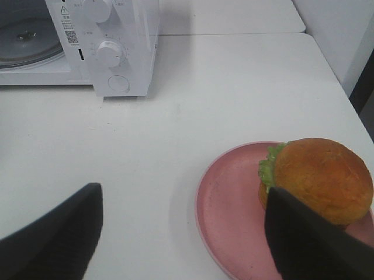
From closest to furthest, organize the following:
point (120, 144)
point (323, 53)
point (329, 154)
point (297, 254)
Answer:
1. point (297, 254)
2. point (329, 154)
3. point (120, 144)
4. point (323, 53)

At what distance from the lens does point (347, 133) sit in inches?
17.96

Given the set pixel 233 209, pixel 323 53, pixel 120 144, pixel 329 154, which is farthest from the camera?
pixel 323 53

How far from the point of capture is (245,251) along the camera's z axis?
1.082 ft

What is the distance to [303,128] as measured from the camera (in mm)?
464

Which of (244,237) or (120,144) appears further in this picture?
(120,144)

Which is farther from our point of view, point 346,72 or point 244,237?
point 346,72

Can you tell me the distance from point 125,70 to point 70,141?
5.66 inches

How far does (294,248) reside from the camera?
9.4cm

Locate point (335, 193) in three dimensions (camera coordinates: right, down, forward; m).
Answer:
(0.140, 0.062, 0.279)

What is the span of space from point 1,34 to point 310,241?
70.2 cm

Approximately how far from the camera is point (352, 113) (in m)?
0.487

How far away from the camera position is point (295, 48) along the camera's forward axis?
619 millimetres

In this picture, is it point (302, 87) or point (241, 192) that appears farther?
point (302, 87)

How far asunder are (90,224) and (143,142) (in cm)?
35.9

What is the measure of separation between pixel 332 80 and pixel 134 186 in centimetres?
40.7

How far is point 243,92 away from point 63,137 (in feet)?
1.041

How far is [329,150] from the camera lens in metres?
0.295

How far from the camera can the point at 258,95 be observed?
1.710 ft

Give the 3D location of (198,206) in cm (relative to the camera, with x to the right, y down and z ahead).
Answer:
(1.2, 9.3, 35.0)

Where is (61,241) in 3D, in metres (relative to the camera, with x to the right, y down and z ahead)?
(-0.034, 0.031, 0.080)

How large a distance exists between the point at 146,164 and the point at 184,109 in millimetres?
128

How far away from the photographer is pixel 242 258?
12.76 inches
